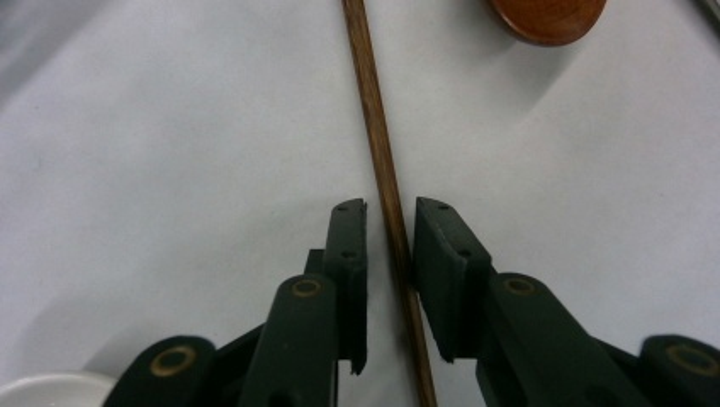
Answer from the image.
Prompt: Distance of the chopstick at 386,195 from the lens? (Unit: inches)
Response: 4 inches

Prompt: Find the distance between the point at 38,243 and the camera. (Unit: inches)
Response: 4 inches

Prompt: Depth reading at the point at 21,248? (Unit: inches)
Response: 4 inches

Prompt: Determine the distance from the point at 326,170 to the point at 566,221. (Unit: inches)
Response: 3 inches

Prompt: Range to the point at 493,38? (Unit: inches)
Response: 5 inches

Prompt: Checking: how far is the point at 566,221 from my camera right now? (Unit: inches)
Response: 5 inches

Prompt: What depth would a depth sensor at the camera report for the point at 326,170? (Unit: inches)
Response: 4 inches

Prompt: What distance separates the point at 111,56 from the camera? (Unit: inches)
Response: 4 inches

